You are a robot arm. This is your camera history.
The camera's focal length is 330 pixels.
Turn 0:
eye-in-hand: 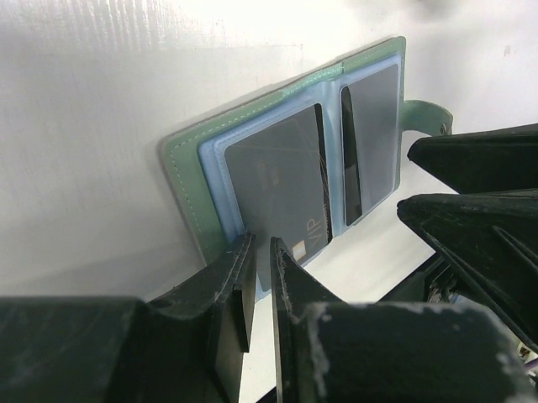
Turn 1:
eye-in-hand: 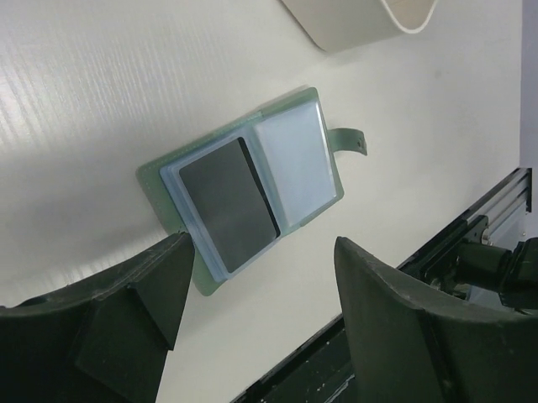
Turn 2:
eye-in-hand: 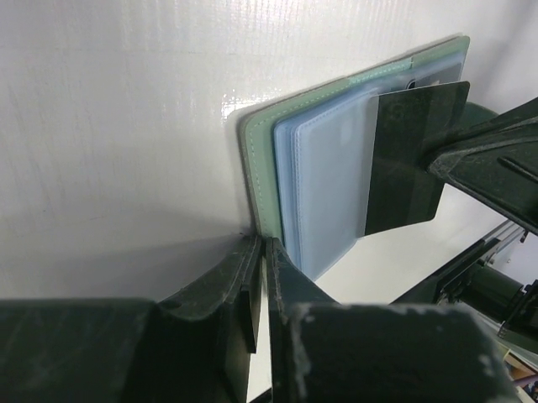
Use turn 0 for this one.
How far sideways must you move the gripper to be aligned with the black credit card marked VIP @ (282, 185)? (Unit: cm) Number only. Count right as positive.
+0.9

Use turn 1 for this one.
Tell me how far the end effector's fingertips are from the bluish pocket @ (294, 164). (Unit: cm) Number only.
13.0

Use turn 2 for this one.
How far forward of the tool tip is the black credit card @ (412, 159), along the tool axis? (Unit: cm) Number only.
4.6

